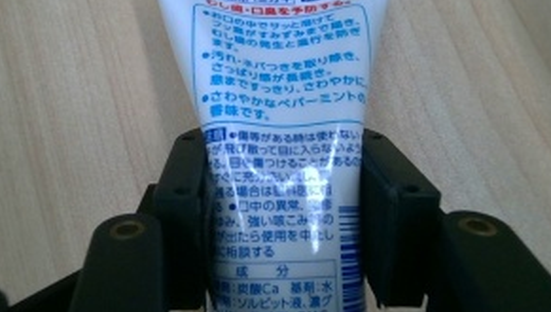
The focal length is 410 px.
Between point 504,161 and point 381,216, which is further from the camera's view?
point 504,161

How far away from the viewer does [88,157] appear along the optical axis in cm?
11.2

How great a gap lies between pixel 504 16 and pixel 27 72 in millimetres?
140

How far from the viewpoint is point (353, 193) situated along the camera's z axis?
0.08m

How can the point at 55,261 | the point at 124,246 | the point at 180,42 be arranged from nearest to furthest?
1. the point at 124,246
2. the point at 180,42
3. the point at 55,261

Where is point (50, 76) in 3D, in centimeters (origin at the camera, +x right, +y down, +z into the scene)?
(-6.5, -2.3, 11.3)

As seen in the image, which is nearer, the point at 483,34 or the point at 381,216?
the point at 381,216

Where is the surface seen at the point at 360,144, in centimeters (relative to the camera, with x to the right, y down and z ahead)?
(1.7, -0.2, 8.3)

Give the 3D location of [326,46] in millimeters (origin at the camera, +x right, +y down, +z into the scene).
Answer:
(10, -22, 83)

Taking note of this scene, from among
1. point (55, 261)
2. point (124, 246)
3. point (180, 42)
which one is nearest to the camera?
point (124, 246)

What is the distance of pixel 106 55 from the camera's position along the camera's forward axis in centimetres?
11.4

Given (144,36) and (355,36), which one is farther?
(144,36)

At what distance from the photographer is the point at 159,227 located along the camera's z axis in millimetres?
67

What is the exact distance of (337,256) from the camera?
0.08m

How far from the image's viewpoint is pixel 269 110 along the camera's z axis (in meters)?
0.08

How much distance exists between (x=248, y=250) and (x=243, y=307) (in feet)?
0.03

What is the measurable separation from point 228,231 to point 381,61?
7.0 centimetres

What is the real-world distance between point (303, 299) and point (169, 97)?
0.219ft

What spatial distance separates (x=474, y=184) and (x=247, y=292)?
74 mm

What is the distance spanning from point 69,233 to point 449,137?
0.11 m

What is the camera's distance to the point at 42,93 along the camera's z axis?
11.2cm

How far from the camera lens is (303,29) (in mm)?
83

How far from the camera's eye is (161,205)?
69mm
